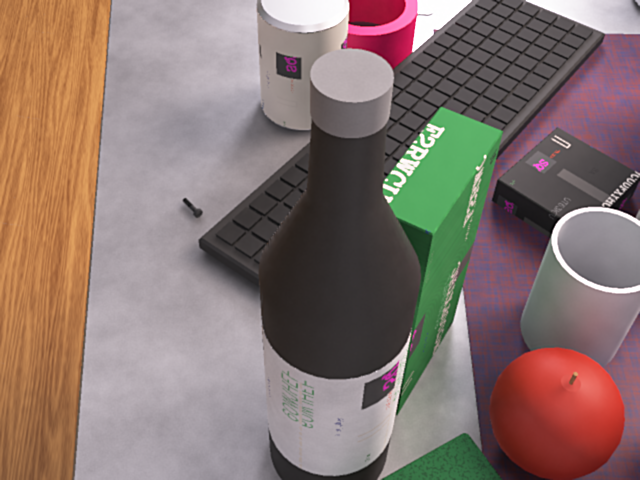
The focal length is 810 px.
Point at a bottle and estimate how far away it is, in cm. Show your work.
Pixel: (338, 287)
Edges: (259, 264), (419, 264)
Size in pixels = 419 - 259 = 160 px
Real size ≈ 7.3 cm
Depth = focal length * real size / size in pixels = 810 * 7.3 / 160 = 37.0 cm
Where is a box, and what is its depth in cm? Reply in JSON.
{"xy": [563, 182], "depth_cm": 63.8}
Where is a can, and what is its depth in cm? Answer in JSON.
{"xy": [295, 53], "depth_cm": 64.3}
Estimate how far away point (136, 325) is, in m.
0.579
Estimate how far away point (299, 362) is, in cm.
38.1
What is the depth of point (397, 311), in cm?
36.1
